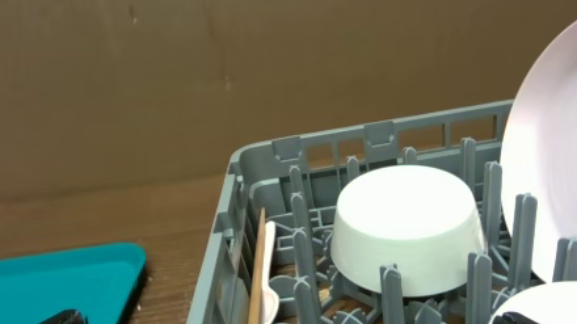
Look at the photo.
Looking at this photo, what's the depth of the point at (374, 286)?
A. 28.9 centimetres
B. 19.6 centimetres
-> A
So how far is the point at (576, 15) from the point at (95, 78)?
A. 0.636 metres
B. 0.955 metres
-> A
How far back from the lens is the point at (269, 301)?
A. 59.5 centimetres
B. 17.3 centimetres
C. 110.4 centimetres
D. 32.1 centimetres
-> D
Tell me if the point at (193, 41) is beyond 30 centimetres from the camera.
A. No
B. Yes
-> B
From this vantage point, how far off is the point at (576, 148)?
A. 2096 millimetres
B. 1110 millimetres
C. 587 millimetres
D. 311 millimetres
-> D
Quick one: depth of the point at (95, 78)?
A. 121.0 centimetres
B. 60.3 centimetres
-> B
